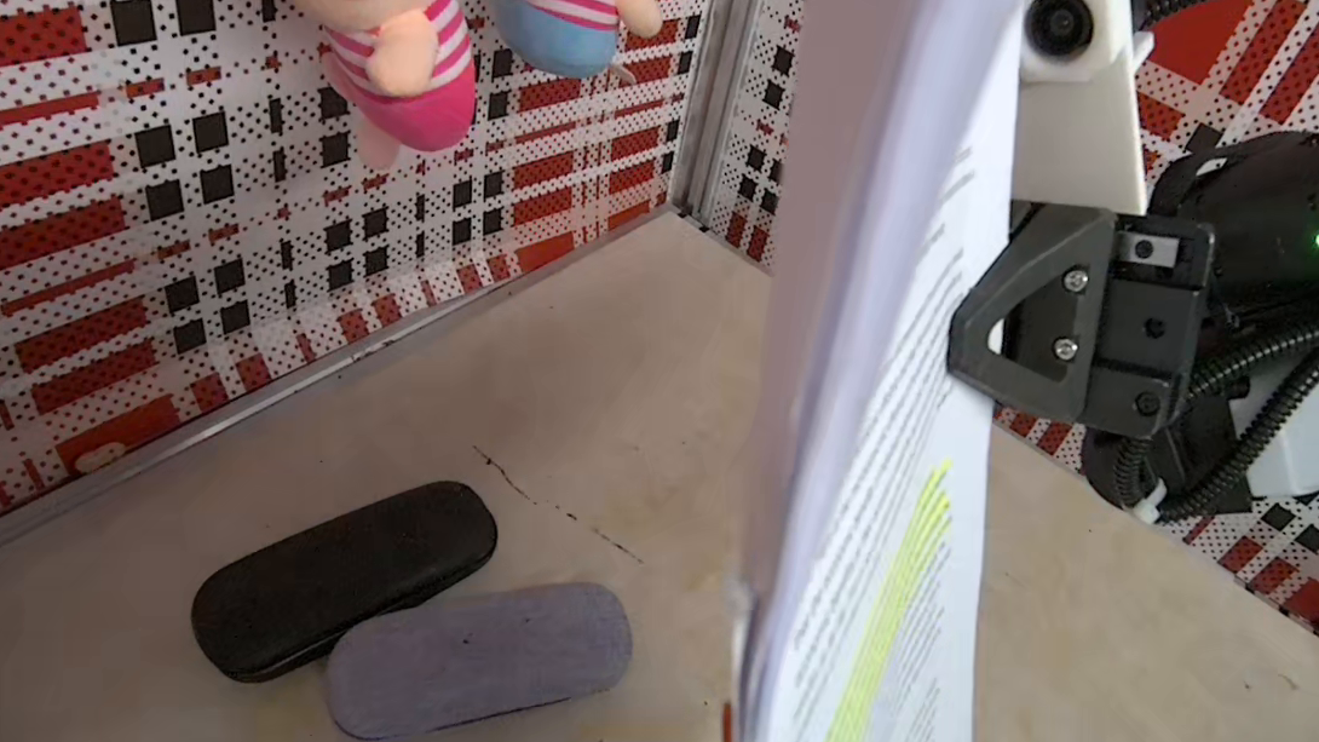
### Tell me the width of the black case located at [362, 565] in the real world.
A. 9.3cm
B. 5.9cm
B

### How far does the grey case located at [450, 662] extend at its longest?
A. 27.2cm
B. 15.7cm
B

